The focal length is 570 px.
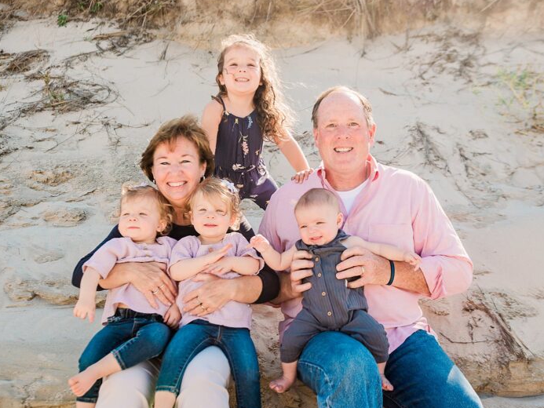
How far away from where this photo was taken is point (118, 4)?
22.2 feet

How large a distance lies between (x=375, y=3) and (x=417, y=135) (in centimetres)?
194

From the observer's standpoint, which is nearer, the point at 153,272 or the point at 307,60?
the point at 153,272

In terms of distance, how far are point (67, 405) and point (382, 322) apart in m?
1.58

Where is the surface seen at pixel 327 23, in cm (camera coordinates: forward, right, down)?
(663, 65, -208)

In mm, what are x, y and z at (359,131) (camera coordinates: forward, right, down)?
(2818, 434, -358)

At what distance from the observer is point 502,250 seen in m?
3.74

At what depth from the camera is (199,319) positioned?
254cm

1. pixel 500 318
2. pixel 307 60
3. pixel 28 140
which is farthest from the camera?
pixel 307 60

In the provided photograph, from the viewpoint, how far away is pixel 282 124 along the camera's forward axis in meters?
3.99

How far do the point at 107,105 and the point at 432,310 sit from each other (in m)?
3.97

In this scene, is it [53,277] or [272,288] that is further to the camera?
[53,277]

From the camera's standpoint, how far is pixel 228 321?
254 centimetres

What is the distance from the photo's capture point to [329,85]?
6280 millimetres

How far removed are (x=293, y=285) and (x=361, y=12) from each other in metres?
4.82

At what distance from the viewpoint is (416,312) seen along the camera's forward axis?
2.69 m

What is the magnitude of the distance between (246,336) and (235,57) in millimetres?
1940

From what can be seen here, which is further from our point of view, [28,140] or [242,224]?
[28,140]

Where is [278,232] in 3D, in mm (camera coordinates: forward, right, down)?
(2940, 33, 148)

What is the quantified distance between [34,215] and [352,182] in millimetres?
2808

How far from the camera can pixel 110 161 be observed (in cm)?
525

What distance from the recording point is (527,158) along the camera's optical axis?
5280 mm

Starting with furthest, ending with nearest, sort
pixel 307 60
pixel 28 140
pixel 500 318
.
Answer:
pixel 307 60
pixel 28 140
pixel 500 318
